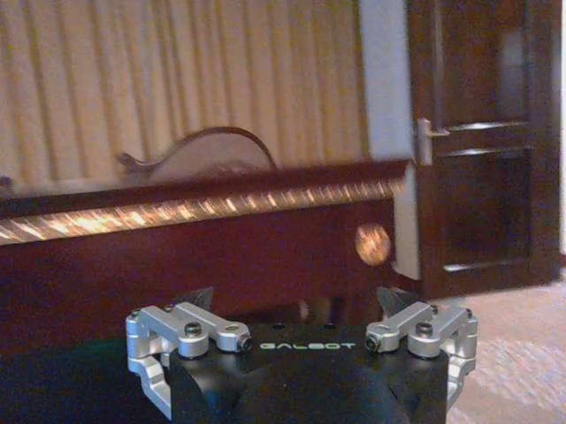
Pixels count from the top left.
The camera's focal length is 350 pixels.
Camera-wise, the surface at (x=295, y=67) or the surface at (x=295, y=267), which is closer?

surface at (x=295, y=267)

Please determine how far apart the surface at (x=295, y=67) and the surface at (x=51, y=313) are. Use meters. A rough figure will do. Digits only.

2.2

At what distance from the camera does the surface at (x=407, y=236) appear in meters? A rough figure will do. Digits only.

1.8

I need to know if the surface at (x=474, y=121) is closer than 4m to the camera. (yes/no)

yes

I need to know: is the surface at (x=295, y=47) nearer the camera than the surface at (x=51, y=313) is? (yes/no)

no

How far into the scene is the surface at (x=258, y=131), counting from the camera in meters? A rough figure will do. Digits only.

2.2

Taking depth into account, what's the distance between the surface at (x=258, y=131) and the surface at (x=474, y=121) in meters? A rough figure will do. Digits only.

1.2

